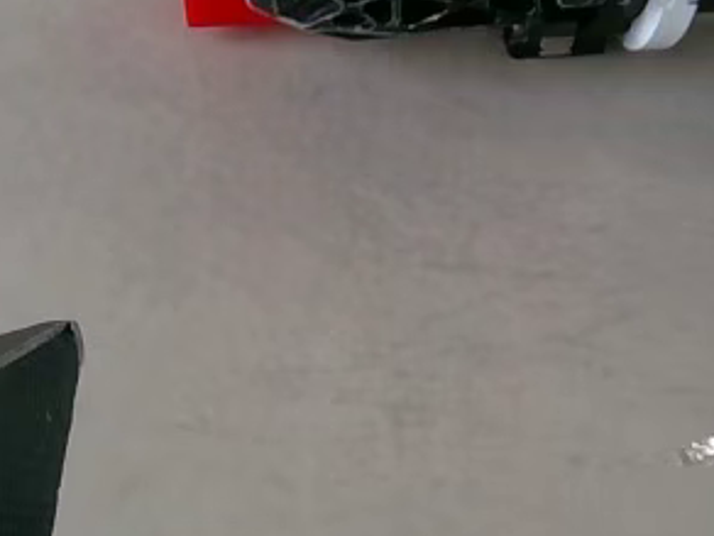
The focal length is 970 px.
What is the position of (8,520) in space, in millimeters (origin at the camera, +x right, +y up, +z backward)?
(-29, -21, -80)

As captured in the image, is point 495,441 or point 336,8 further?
point 336,8

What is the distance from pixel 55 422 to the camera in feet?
0.301

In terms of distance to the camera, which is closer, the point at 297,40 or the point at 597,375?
the point at 597,375

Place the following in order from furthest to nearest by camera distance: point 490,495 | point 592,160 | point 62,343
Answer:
1. point 592,160
2. point 490,495
3. point 62,343

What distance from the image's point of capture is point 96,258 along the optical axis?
0.215m

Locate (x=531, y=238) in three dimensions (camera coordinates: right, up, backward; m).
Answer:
(0.041, 0.007, -0.228)

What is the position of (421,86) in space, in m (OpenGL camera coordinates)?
(0.017, 0.049, -0.262)

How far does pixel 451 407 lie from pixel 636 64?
0.132 meters

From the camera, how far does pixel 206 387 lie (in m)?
0.195

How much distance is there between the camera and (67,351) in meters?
0.098

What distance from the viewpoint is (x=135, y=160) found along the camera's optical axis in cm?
23.7

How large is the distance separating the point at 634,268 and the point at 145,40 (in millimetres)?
145

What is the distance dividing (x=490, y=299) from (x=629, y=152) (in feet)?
0.213

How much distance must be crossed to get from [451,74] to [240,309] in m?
0.098

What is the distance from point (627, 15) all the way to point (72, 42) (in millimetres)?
150

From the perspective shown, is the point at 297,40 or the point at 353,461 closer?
the point at 353,461

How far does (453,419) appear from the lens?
19.4 centimetres

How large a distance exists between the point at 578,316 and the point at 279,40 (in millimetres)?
117

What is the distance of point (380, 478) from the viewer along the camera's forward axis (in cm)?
18.4

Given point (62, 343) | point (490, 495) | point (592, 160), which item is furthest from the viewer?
point (592, 160)

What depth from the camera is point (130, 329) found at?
0.203 metres

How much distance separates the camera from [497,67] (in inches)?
10.62
